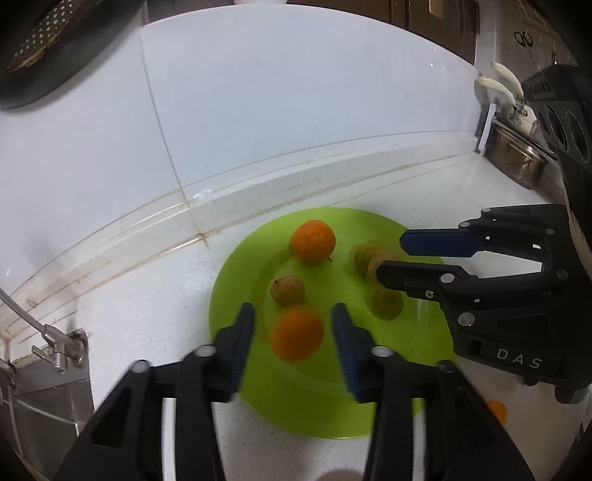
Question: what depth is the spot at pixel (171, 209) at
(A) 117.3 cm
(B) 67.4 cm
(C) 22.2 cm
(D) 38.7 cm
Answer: C

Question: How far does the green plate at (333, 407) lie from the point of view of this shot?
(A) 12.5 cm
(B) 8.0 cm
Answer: A

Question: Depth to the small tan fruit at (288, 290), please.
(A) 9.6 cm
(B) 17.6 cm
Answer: B

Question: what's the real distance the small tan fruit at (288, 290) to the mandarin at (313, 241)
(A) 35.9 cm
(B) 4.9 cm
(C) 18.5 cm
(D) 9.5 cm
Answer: B

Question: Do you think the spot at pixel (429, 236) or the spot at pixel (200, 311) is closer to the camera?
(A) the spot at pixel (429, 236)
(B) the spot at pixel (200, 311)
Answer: A

